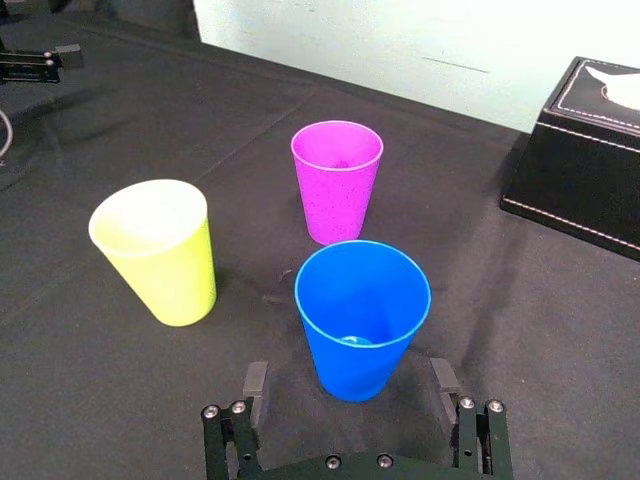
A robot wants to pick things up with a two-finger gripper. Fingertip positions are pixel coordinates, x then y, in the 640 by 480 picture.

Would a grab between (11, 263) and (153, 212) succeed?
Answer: No

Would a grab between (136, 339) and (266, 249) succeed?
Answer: No

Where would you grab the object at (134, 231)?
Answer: [[91, 276], [229, 225]]

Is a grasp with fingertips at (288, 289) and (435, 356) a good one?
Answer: Yes

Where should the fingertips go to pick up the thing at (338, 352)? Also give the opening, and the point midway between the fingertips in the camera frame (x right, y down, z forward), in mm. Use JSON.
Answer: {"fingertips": [[278, 309], [440, 333]], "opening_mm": 87, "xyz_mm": [18, 40, 209]}

